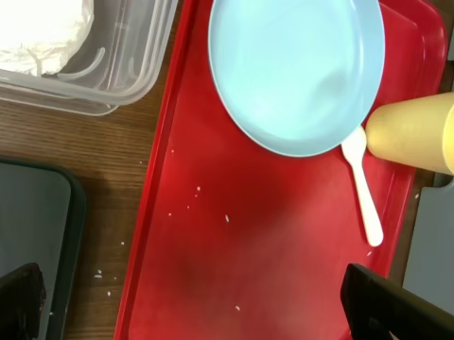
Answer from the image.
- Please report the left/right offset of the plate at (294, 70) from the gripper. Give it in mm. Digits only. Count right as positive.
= 91
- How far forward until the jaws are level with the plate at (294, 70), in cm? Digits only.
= 22.3
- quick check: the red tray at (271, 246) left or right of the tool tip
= right
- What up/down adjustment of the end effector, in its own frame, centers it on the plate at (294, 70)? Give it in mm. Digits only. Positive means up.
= 32
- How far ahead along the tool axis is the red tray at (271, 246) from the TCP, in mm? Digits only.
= 167
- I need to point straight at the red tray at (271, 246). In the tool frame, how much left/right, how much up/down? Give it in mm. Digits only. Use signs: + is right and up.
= (75, -127)
